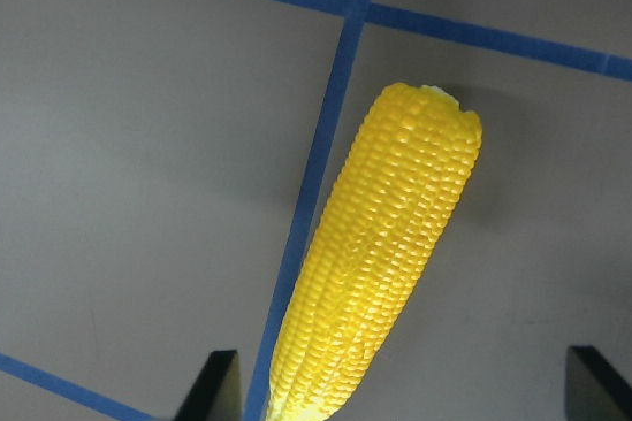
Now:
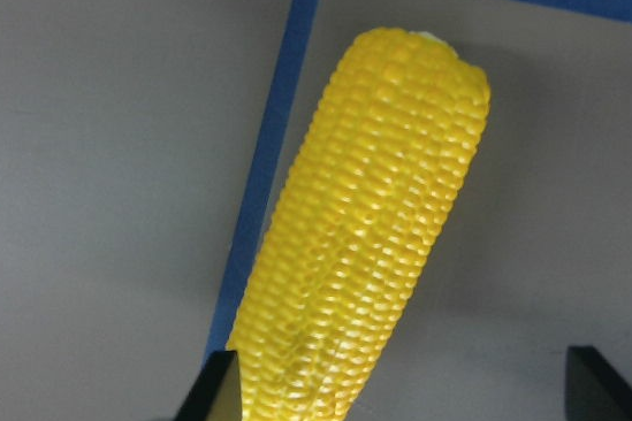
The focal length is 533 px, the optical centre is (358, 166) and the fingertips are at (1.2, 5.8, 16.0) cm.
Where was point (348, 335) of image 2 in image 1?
[374, 303]
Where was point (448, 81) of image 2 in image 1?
[447, 128]
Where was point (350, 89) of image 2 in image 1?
[378, 131]
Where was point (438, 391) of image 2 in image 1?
[441, 345]
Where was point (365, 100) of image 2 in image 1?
[388, 140]
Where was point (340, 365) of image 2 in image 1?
[368, 323]
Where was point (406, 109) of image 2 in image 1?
[417, 148]
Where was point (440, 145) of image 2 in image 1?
[441, 173]
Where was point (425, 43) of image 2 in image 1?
[432, 100]
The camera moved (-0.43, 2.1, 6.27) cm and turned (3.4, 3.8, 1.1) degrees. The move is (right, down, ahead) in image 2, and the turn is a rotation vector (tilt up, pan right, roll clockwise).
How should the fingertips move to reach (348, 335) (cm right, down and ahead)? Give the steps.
In image 1: (374, 303)
Lens distortion: small
Without the rotation = (374, 303) rotated by (-3.4, -3.8, -1.1) degrees = (342, 337)
Shift in x = 342 − 348 = -6 px, too small to triangulate
Depth by eye ≈ 15.2 cm
Right of the camera = (x − centre x) × depth / focal length = (348 − 358) × 15.2 / 533 = -0.3 cm
Down from the camera = (y − centre y) × depth / focal length = (335 − 166) × 15.2 / 533 = 4.8 cm
Offset = (right, down, depth) − fingertips = (-0.3, 4.8, 15.2) − (1.2, 5.8, 16.0) = (-1.5, -1.0, -0.8) cm
Would closing now pinch that exact spot? maybe
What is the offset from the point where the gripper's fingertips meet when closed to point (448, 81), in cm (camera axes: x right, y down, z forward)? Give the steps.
In image 1: (447, 128)
Lens distortion: small
Without the rotation = (447, 128) rotated by (-3.4, -3.8, -1.1) degrees = (410, 159)
Shift in y = 159 − 81 = 78 px
Pixels from centre = 159 − 166 = -7 px
Depth = (focal length × move down − pixels from centre × move ahead) / shift = (533 × 2.1 − (-7) × 6.27) / 78 = (1119.3 − (-43.89)) / 78 = 1163.19 / 78 = 14.9 cm
Right of the camera = (x − centre x) × depth / focal length = (448 − 358) × 14.9 / 533 = 2.5 cm
Down from the camera = (y − centre y) × depth / focal length = (81 − 166) × 14.9 / 533 = -2.4 cm
Offset = (right, down, depth) − fingertips = (2.5, -2.4, 14.9) − (1.2, 5.8, 16.0) = (1.3, -8.2, -1.1) cm
Would closing now pinch that exact spot? no
